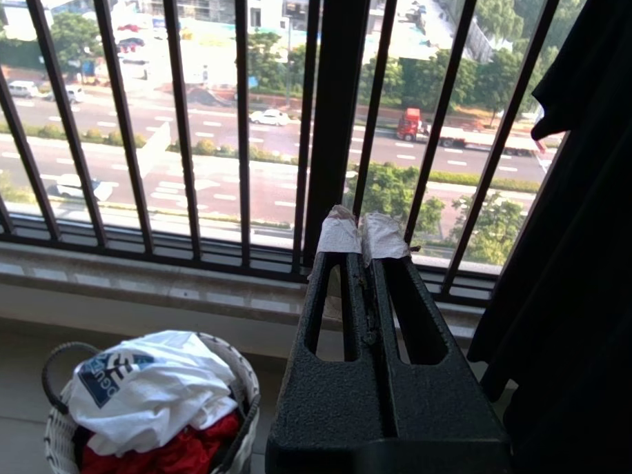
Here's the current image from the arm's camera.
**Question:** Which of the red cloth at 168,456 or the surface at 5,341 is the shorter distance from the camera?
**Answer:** From the camera's viewpoint, the closer of the red cloth at 168,456 and the surface at 5,341 is the red cloth at 168,456.

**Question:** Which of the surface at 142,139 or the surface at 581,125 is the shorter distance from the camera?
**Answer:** From the camera's viewpoint, the closer of the surface at 142,139 and the surface at 581,125 is the surface at 581,125.

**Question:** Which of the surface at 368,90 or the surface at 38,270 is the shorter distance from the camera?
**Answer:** From the camera's viewpoint, the closer of the surface at 368,90 and the surface at 38,270 is the surface at 368,90.

